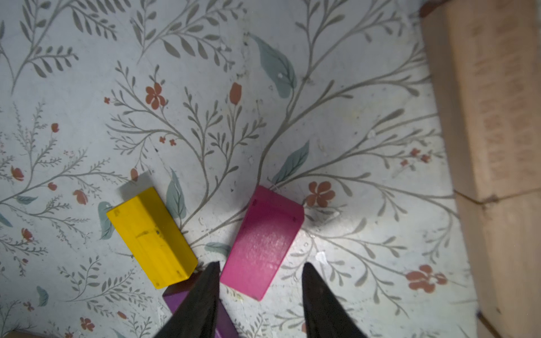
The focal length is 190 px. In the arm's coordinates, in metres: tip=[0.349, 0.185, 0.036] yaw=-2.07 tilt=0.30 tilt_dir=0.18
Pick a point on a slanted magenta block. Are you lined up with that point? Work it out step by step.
Slanted magenta block: pixel (263, 239)
Spot straight below the gripper: (266, 259)
Offset right in the picture ≈ -0.001 m
Offset up in the picture ≈ 0.011 m
Picture right, in the arm's axes = (cos(yaw), sin(yaw)) = (cos(-2.07), sin(-2.07)) = (-0.479, -0.878)
Picture up, in the arm's axes = (-sin(yaw), cos(yaw)) = (0.878, -0.479)
Move = offset right × picture right + offset up × picture up = -0.001 × (-0.479, -0.878) + 0.011 × (0.878, -0.479) = (0.010, -0.004) m
Target = tip + move = (0.349, 0.185) + (0.010, -0.004) = (0.359, 0.181) m
Distance to move = √(0.010² + (-0.004)²) = 0.011 m
Lined up (within 0.02 m)? 0.011 < 0.02, so yes
